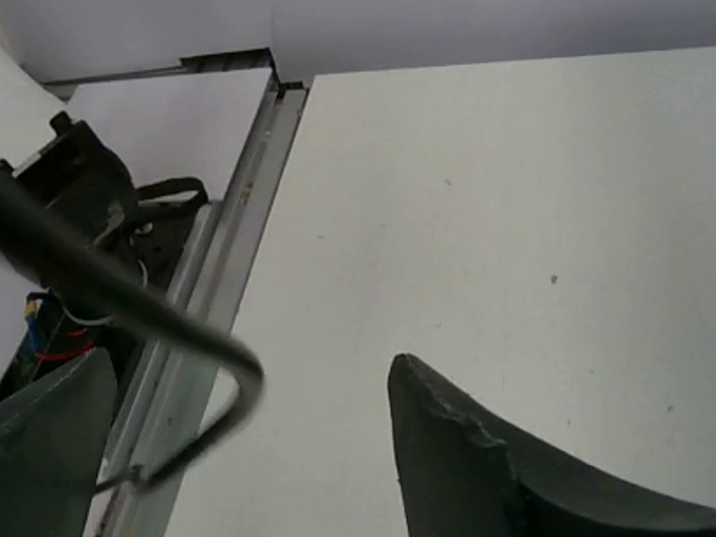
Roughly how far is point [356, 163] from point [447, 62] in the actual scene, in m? 0.171 m
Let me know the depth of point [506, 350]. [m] 0.421 m
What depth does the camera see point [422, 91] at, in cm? 61.1 cm
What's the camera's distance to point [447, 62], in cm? 66.1 cm
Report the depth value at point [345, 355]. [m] 0.435 m
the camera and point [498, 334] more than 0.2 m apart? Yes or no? Yes
